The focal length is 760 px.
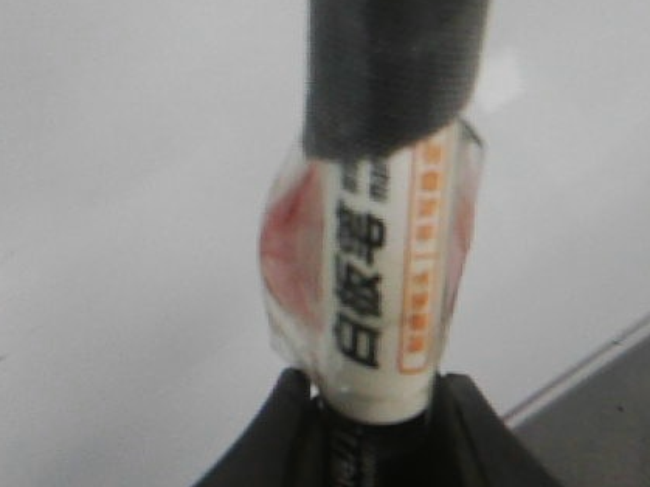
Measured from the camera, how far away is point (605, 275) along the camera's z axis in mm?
375

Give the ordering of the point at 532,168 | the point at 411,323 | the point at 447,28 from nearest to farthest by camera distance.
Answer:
the point at 447,28
the point at 411,323
the point at 532,168

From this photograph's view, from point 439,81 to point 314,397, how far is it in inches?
2.17

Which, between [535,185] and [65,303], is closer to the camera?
[65,303]

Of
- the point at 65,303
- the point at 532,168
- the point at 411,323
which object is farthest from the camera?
the point at 532,168

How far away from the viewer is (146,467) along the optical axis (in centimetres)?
31.9

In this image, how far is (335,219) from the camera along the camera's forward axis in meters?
0.097

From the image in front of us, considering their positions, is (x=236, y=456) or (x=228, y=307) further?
(x=228, y=307)

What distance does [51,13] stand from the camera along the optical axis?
214 mm

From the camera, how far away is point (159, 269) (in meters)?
0.271

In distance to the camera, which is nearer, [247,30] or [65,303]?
[247,30]

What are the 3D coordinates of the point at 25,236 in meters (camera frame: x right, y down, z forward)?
(-0.093, -0.002, 0.246)

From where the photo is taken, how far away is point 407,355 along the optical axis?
102 millimetres

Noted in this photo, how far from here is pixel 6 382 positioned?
27.1 cm

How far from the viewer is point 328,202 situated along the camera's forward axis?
0.097 meters

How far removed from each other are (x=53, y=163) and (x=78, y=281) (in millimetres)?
44

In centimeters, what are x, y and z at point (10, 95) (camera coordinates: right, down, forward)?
(-8.7, -4.1, 22.1)

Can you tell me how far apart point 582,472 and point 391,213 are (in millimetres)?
1068

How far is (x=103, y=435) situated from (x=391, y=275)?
0.235 m

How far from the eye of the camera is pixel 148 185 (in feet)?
0.828

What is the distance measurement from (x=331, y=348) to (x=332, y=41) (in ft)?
0.141

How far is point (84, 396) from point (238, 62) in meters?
0.136

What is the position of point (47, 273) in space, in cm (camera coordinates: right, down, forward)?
(-9.0, 1.0, 25.5)
